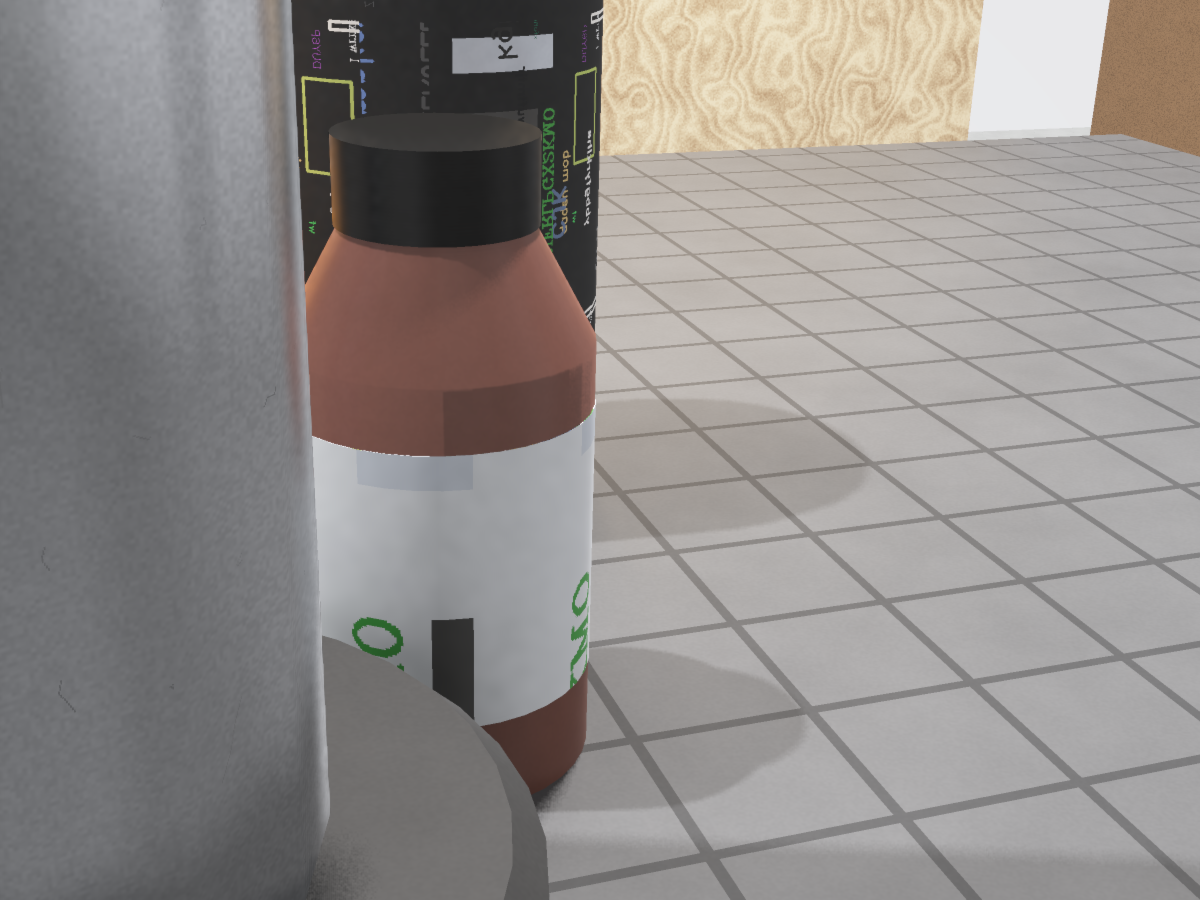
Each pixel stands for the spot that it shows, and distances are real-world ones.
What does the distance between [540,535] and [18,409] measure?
11.1 cm

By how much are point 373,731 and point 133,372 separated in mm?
79

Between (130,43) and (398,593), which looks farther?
(398,593)

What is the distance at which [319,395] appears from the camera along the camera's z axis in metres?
0.210

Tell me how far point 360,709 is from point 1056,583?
169mm

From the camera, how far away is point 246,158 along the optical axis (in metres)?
0.127

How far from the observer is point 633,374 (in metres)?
0.420

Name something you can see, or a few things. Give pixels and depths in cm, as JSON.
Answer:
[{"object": "bottle", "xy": [455, 427], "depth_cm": 20.7}]

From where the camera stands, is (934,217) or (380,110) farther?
(934,217)

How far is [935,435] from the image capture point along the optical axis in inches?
15.07

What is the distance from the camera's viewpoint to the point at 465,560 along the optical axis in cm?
21.5

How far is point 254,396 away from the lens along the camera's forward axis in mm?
134

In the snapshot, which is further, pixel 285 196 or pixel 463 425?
pixel 463 425

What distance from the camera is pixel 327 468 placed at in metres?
0.214

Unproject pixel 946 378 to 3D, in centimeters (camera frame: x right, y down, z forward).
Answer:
(9.7, -2.0, 42.4)

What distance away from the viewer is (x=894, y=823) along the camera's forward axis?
0.758 ft

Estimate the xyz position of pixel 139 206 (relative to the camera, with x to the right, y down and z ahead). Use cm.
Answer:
(-3.5, -1.9, 11.6)

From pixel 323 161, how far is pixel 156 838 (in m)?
0.173
